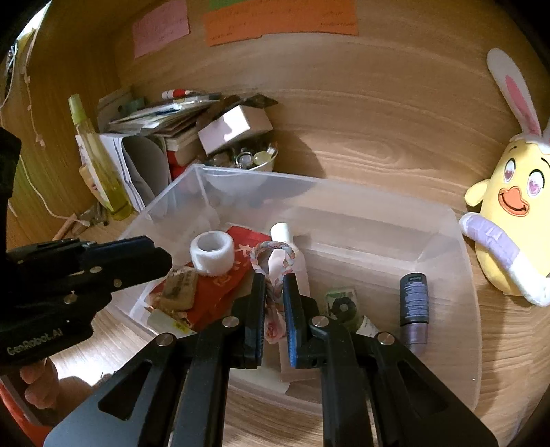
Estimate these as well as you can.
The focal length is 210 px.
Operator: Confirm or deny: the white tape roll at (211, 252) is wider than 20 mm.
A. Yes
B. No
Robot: A
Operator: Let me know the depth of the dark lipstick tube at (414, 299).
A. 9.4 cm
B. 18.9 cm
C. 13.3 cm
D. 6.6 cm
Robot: C
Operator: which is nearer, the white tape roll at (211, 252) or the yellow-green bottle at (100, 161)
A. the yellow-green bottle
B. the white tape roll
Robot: B
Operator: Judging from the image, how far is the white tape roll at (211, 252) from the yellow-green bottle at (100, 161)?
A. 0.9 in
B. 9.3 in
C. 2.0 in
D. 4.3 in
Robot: B
